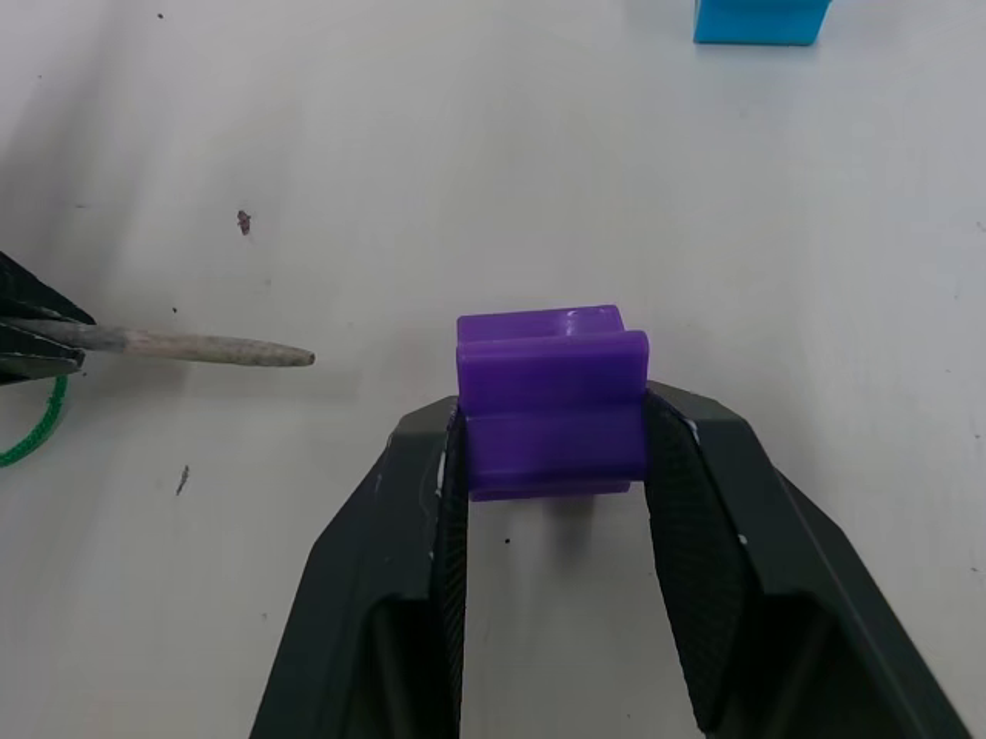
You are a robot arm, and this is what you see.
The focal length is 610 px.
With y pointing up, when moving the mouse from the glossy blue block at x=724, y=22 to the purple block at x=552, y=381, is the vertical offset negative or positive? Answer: Negative
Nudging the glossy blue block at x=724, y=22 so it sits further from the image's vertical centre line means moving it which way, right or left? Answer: Right
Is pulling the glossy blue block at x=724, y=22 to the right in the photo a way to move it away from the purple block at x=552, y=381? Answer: Yes
